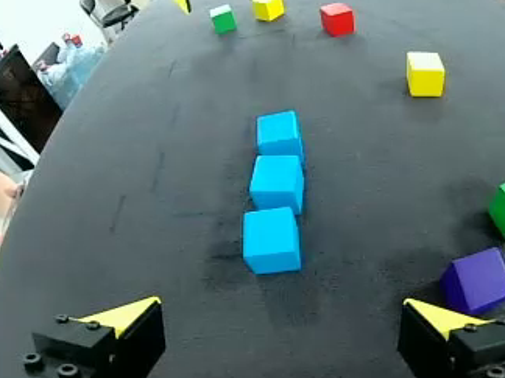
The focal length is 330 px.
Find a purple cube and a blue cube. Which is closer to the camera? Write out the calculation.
Purple cube: pixel (477, 285), depth: about 14.5 cm
Blue cube: pixel (270, 231), depth: about 19.1 cm
Comparison: 14.5 < 19.1
Answer: purple cube
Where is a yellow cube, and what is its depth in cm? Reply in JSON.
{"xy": [426, 72], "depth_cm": 25.2}
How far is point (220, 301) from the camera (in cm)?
20.2
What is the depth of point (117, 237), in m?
0.249
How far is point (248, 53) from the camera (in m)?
0.374
